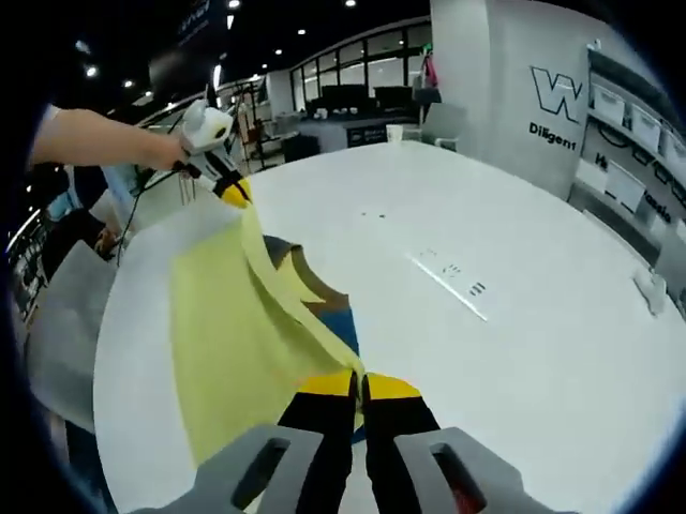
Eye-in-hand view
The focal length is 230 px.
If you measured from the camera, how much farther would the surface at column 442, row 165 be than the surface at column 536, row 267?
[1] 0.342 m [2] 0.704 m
1
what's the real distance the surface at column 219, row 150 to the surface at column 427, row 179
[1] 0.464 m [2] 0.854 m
1
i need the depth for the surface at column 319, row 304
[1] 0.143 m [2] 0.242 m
2
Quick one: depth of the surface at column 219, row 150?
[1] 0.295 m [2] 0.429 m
1
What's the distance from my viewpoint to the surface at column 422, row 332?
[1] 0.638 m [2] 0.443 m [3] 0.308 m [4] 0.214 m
4
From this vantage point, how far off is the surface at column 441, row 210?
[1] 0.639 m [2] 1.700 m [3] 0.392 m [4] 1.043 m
3
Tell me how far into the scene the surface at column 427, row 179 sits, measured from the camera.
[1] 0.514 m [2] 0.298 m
1
